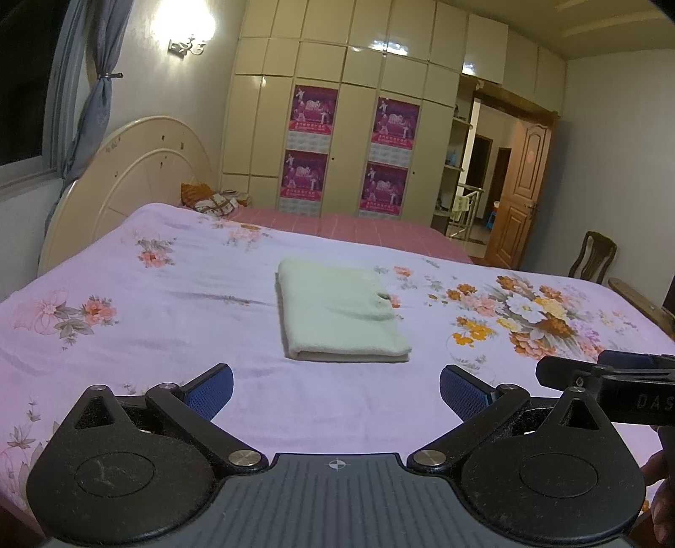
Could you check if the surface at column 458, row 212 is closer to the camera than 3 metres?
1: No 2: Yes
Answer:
1
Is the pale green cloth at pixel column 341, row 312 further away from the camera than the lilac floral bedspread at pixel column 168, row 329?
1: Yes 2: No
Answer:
1
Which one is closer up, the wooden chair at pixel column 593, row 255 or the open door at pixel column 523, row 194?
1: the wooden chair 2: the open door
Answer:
1
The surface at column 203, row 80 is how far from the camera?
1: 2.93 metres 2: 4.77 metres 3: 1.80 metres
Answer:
3
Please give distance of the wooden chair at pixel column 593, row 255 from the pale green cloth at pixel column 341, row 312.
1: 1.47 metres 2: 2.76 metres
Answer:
2
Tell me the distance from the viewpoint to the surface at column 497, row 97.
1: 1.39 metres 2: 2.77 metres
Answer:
2
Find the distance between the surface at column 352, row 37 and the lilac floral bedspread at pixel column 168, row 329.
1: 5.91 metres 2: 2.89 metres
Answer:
2
